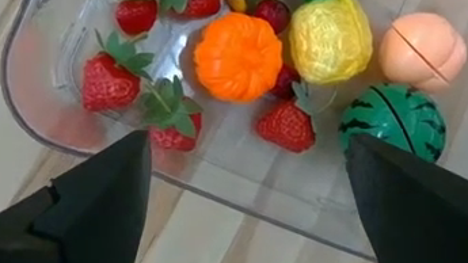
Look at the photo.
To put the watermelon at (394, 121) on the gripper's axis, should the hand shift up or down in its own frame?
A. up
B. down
B
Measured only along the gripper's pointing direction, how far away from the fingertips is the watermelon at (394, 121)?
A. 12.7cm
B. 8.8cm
A
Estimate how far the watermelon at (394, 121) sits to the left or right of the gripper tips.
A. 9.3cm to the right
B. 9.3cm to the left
A
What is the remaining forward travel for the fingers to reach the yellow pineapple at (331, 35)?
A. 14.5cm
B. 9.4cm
A
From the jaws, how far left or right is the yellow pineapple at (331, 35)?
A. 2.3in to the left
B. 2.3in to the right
B
